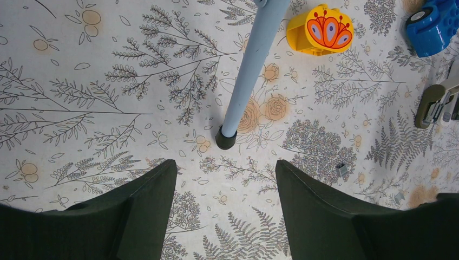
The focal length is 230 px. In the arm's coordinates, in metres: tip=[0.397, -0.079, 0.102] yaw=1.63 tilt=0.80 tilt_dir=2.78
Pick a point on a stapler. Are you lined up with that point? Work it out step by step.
Stapler: at (439, 104)
Going straight down, the gripper lands at: (193, 138)
Offset right in the picture ≈ 0.362 m
Offset up in the picture ≈ 0.030 m
Picture right, in the arm's axes = (cos(yaw), sin(yaw)) = (cos(1.63), sin(1.63)) = (-0.059, 0.998)
Picture up, in the arm's axes = (-sin(yaw), cos(yaw)) = (-0.998, -0.059)
Move = offset right × picture right + offset up × picture up = 0.362 × (-0.059, 0.998) + 0.030 × (-0.998, -0.059) = (-0.051, 0.360) m
Target = tip + move = (0.397, -0.079) + (-0.051, 0.360) = (0.346, 0.281) m
Distance to move = √((-0.051)² + 0.360²) = 0.364 m
Lined up (within 0.02 m)? 0.364 ≥ 0.02, so no
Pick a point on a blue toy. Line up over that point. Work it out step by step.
Blue toy: at (432, 24)
Going straight down, the gripper lands at: (193, 138)
Offset right in the picture ≈ 0.296 m
Offset up in the picture ≈ 0.130 m
Picture right, in the arm's axes = (cos(yaw), sin(yaw)) = (cos(1.63), sin(1.63)) = (-0.059, 0.998)
Picture up, in the arm's axes = (-sin(yaw), cos(yaw)) = (-0.998, -0.059)
Move = offset right × picture right + offset up × picture up = 0.296 × (-0.059, 0.998) + 0.130 × (-0.998, -0.059) = (-0.147, 0.288) m
Target = tip + move = (0.397, -0.079) + (-0.147, 0.288) = (0.250, 0.209) m
Distance to move = √((-0.147)² + 0.288²) = 0.323 m
Lined up before the move (within 0.02 m)? 0.323 ≥ 0.02, so no
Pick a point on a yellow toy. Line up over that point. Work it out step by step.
Yellow toy: at (319, 35)
Going straight down, the gripper lands at: (193, 138)
Offset right in the picture ≈ 0.121 m
Offset up in the picture ≈ 0.101 m
Picture right, in the arm's axes = (cos(yaw), sin(yaw)) = (cos(1.63), sin(1.63)) = (-0.059, 0.998)
Picture up, in the arm's axes = (-sin(yaw), cos(yaw)) = (-0.998, -0.059)
Move = offset right × picture right + offset up × picture up = 0.121 × (-0.059, 0.998) + 0.101 × (-0.998, -0.059) = (-0.108, 0.115) m
Target = tip + move = (0.397, -0.079) + (-0.108, 0.115) = (0.289, 0.036) m
Distance to move = √((-0.108)² + 0.115²) = 0.158 m
Lined up before the move (within 0.02 m)? 0.158 ≥ 0.02, so no
